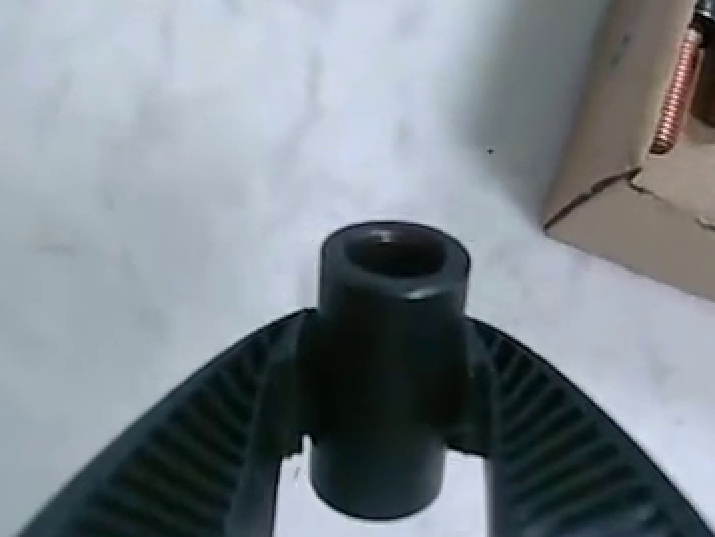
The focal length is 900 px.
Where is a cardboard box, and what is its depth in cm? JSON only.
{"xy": [641, 51], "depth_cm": 18.2}
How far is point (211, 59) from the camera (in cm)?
20.9
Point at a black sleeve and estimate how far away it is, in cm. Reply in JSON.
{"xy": [389, 391], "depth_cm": 11.9}
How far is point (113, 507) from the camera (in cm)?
9.2
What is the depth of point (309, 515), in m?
0.18
